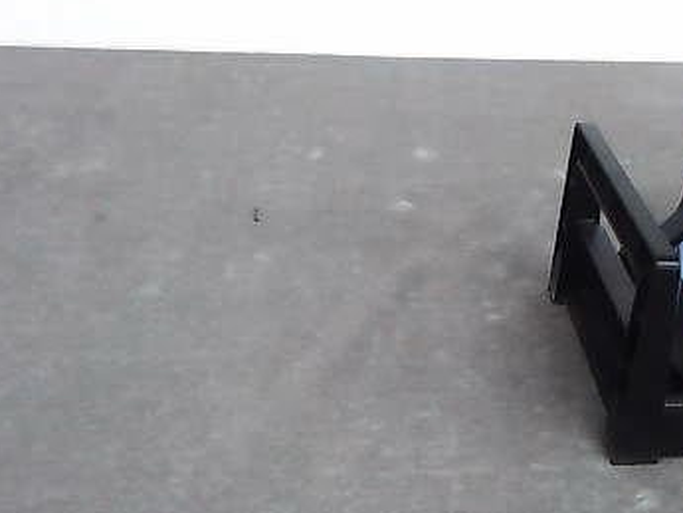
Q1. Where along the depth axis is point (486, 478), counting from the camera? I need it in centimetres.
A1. Somewhere near 29.5cm.

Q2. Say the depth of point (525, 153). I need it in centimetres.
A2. About 55.1cm.

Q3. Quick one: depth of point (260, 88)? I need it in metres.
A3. The camera is 0.650m from point (260, 88).

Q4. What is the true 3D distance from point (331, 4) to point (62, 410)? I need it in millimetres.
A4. They're about 455mm apart.

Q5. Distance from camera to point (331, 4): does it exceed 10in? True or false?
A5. True

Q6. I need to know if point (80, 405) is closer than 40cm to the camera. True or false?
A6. True

